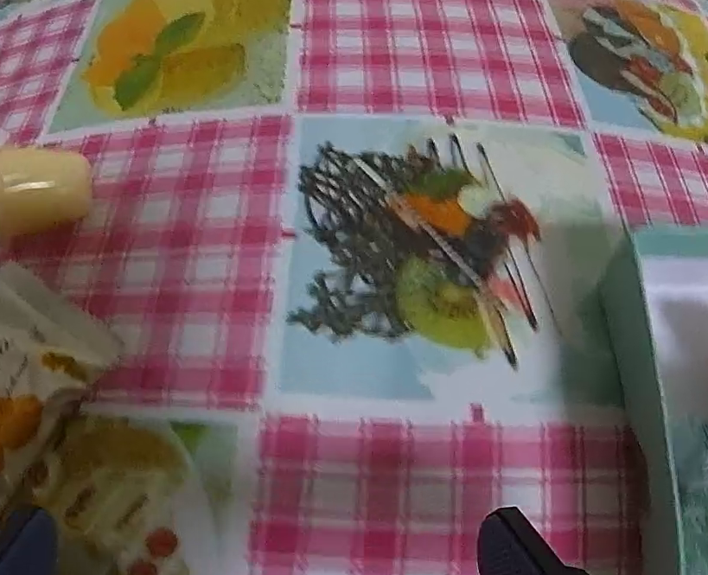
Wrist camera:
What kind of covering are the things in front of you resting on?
A checked tablecloth with food pictures
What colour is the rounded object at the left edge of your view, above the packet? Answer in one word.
Yellow
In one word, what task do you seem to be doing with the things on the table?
Sorting
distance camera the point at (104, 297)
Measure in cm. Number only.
17.0
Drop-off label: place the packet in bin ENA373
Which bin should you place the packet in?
Bin ENA373
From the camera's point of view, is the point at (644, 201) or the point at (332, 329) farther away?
point at (644, 201)
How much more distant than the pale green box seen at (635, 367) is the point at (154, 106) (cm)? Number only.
8.0
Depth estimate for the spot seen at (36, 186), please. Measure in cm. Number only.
16.3
